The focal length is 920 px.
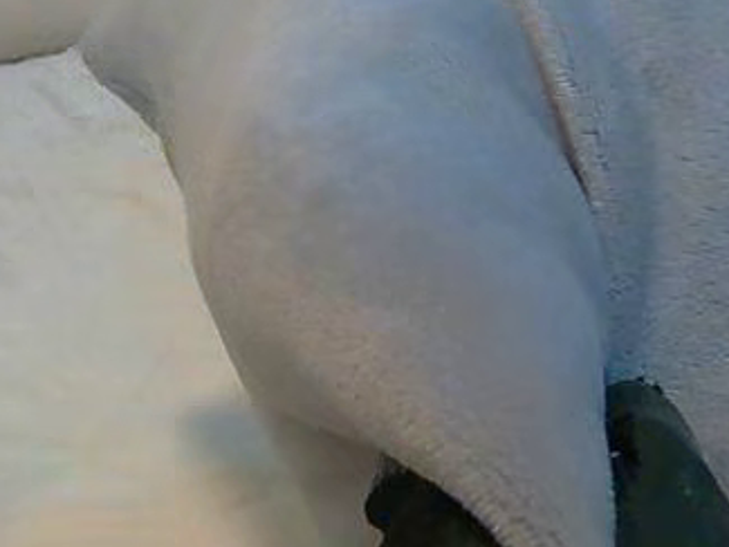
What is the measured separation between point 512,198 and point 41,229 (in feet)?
2.194

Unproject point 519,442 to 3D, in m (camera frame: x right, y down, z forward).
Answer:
(0.011, 0.012, 0.062)

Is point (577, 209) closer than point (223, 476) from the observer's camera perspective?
Yes

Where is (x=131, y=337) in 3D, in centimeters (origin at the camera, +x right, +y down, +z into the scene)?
(-13.6, 3.9, 55.9)

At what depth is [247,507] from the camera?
42.2cm

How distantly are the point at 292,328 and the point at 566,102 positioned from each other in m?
0.043

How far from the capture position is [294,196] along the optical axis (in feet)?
0.264

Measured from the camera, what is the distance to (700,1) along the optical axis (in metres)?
0.108

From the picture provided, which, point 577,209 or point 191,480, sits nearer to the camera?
point 577,209

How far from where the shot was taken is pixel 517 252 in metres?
0.077

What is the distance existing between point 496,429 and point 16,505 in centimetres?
43.9

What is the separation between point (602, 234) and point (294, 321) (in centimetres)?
3.6

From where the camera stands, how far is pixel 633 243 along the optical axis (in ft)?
0.316

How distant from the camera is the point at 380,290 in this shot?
72mm

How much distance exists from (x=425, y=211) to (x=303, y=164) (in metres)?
0.012

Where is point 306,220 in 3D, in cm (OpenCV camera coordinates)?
(-0.5, -0.4, 7.9)

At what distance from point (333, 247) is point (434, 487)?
22 millimetres

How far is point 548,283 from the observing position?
7.6 centimetres

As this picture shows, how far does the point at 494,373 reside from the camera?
0.066 metres

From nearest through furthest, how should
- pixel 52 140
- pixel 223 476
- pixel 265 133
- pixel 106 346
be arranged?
pixel 265 133
pixel 223 476
pixel 106 346
pixel 52 140

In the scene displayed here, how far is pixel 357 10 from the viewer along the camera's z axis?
0.318ft

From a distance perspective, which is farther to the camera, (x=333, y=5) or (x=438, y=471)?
(x=333, y=5)

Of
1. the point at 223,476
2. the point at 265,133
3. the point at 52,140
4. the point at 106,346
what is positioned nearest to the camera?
the point at 265,133
